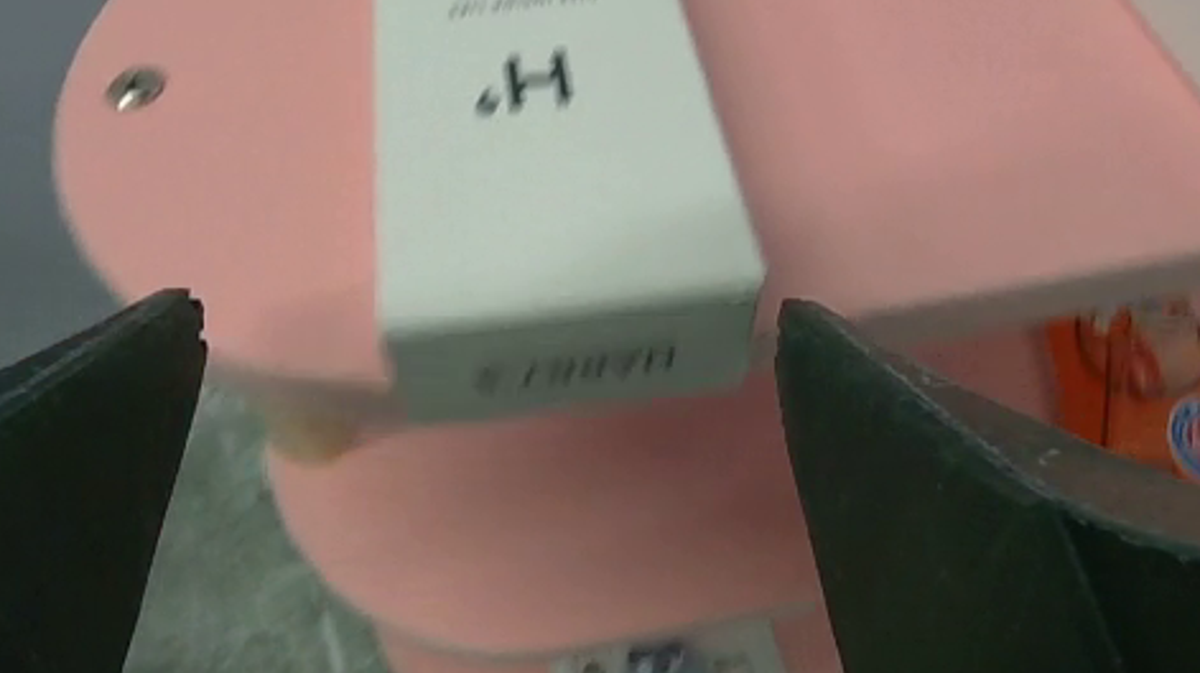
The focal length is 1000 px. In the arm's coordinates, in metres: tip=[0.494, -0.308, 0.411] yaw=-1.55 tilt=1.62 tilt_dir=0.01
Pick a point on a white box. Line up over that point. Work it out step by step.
White box: pixel (543, 70)
Where the gripper would land: (486, 318)
Error right in the picture ~ 0.009 m
Error up in the picture ~ 0.046 m
Picture right, in the arm's axes = (cos(yaw), sin(yaw)) = (cos(-1.55), sin(-1.55)) = (0.021, -1.000)
Picture up, in the arm's axes = (-sin(yaw), cos(yaw)) = (1.000, 0.021)
Move = error right * picture right + error up * picture up = 0.009 * (0.021, -1.000) + 0.046 * (1.000, 0.021) = (0.046, -0.008) m
Target = tip + move = (0.494, -0.308) + (0.046, -0.008) = (0.540, -0.316) m
Length of the move = sqrt(0.046**2 + (-0.008)**2) = 0.047 m
Lined up already (within 0.02 m)? 0.047 >= 0.02, so no
